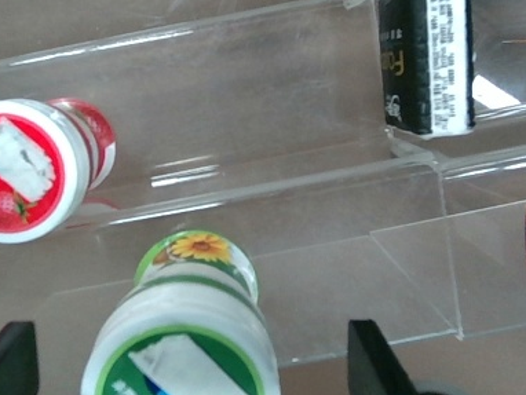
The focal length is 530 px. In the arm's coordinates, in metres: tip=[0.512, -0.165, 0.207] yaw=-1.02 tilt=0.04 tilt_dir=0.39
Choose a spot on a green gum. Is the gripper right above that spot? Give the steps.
Green gum: at (179, 391)
Spot straight below the gripper: (194, 326)
Offset right in the image ≈ -0.003 m
Offset up in the image ≈ -0.011 m
Image right, in the arm's axes = (cos(yaw), sin(yaw)) = (cos(-1.02), sin(-1.02)) = (0.523, -0.852)
Image up, in the arm's axes = (-sin(yaw), cos(yaw)) = (0.852, 0.523)
Move = offset right · image right + offset up · image up = -0.003 · (0.523, -0.852) + (-0.011) · (0.852, 0.523) = (-0.011, -0.003) m
New position = tip + move = (0.512, -0.165) + (-0.011, -0.003) = (0.501, -0.168) m
Length of the move = √((-0.011)² + (-0.003)²) = 0.011 m
Lined up (within 0.02 m)? 0.011 < 0.02, so yes
